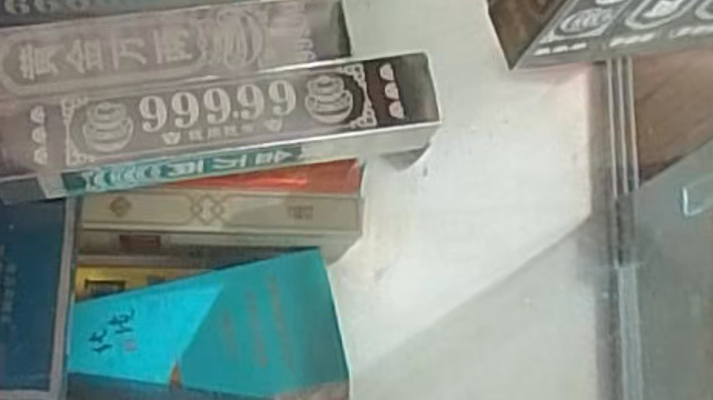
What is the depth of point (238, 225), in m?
0.64
